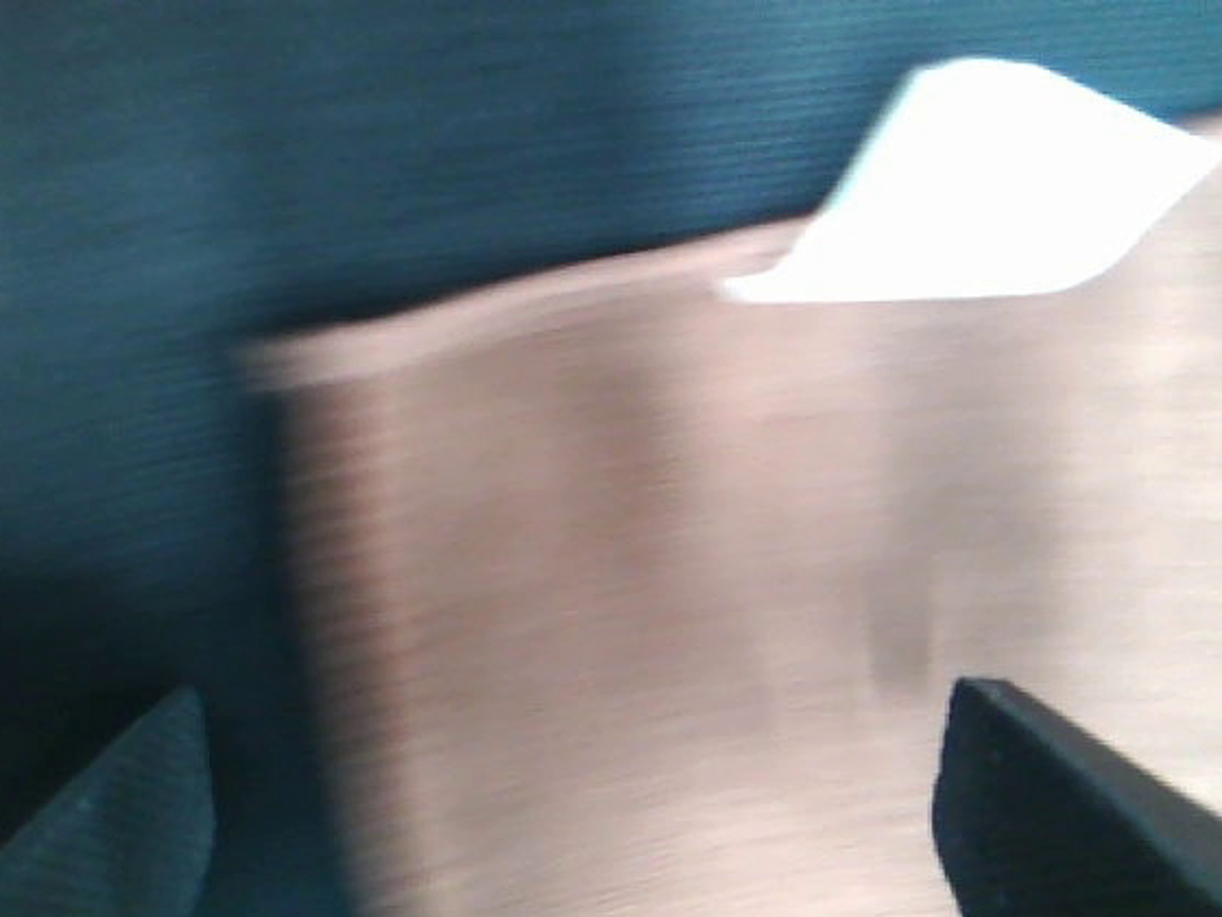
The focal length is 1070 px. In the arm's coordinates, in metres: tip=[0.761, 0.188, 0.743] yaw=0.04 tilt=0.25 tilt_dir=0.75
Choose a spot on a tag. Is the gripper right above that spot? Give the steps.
Tag: at (985, 188)
Going straight down, the gripper lands at: (569, 749)
Error right in the image ≈ 0.046 m
Error up in the image ≈ 0.063 m
Image right, in the arm's axes = (cos(yaw), sin(yaw)) = (cos(0.04), sin(0.04)) = (0.999, 0.040)
Image up, in the arm's axes = (-sin(yaw), cos(yaw)) = (-0.040, 0.999)
Move = error right × image right + error up × image up = 0.046 × (0.999, 0.040) + 0.063 × (-0.040, 0.999) = (0.043, 0.065) m
New position = tip + move = (0.761, 0.188) + (0.043, 0.065) = (0.804, 0.253) m
Distance to move = √(0.043² + 0.065²) = 0.078 m
Lined up (within 0.02 m)? 0.078 ≥ 0.02, so no
